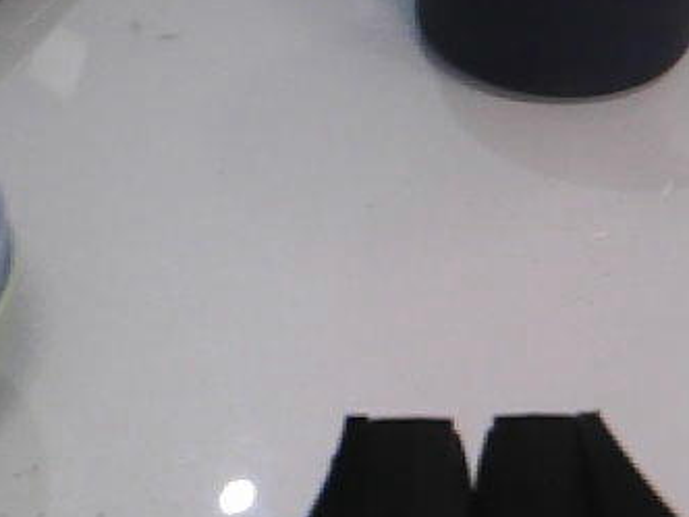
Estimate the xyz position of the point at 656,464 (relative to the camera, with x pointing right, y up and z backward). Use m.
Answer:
(0.112, -0.074, -0.361)

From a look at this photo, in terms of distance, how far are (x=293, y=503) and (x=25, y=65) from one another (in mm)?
312

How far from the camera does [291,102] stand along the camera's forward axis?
53.0 cm

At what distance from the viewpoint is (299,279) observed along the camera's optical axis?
0.435 metres

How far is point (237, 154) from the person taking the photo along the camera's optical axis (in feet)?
1.637

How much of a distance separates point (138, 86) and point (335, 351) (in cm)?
21.3

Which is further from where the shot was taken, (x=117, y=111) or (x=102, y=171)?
(x=117, y=111)

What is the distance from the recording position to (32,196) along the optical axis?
0.479 metres

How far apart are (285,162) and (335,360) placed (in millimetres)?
127

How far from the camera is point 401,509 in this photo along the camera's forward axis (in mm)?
97

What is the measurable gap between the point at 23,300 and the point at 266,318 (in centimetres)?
9.8

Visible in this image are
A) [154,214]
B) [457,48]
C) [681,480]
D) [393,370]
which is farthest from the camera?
[457,48]

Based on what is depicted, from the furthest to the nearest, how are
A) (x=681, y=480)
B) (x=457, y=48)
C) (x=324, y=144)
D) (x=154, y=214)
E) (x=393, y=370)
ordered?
1. (x=457, y=48)
2. (x=324, y=144)
3. (x=154, y=214)
4. (x=393, y=370)
5. (x=681, y=480)

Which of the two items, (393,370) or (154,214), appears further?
(154,214)

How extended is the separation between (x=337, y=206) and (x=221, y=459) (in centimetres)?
14.2

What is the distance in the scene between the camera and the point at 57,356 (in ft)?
1.341

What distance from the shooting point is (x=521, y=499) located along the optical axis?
10.1cm

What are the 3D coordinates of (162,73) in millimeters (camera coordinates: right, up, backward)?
(-95, 98, -552)

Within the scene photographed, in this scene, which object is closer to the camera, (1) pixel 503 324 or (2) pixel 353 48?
(1) pixel 503 324

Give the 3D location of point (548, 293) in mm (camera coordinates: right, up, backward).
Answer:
(86, -15, -424)

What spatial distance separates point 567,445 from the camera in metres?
0.109

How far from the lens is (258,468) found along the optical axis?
36.8 cm
